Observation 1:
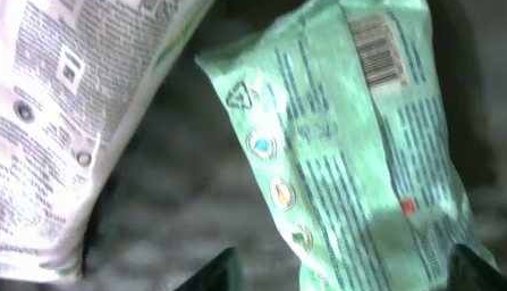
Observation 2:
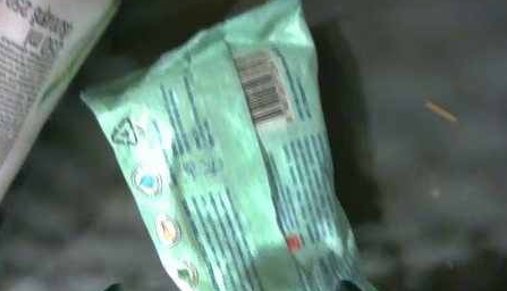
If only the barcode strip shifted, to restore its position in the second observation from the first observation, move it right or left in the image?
left
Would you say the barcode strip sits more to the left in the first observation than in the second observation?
no
